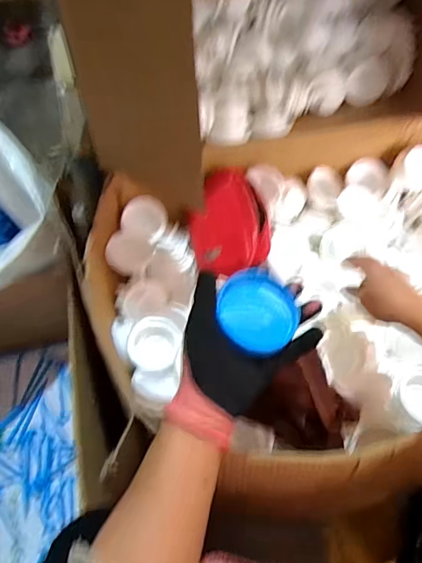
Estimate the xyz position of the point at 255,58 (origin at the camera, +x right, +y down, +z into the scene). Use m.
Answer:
(0.079, -0.399, 0.744)

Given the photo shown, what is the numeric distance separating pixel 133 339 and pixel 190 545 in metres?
0.291

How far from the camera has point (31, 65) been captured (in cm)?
157.5

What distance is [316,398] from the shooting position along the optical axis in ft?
1.598

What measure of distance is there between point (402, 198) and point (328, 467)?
0.512m

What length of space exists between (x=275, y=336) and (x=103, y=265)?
336mm

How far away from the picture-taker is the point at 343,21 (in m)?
0.747

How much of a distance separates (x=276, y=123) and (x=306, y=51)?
152mm

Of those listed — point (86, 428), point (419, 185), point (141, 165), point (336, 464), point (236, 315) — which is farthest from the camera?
point (419, 185)

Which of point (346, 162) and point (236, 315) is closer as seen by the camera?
point (236, 315)

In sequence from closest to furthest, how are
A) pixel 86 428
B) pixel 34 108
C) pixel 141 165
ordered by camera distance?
pixel 86 428
pixel 141 165
pixel 34 108

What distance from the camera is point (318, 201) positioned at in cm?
75.4

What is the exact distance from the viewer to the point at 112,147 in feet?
2.073

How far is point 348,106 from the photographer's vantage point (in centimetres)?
76.7

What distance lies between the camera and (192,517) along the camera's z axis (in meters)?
0.322

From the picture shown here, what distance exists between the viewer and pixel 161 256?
0.652 m

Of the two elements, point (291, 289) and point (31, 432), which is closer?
point (291, 289)

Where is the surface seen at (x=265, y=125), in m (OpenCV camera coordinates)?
(0.092, -0.265, 0.707)

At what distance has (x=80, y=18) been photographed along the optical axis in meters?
0.525

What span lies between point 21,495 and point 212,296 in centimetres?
62.3

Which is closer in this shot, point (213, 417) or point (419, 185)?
point (213, 417)

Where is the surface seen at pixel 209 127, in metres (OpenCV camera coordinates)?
(-0.003, -0.251, 0.678)

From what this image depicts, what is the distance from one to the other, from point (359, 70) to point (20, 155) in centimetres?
62.1
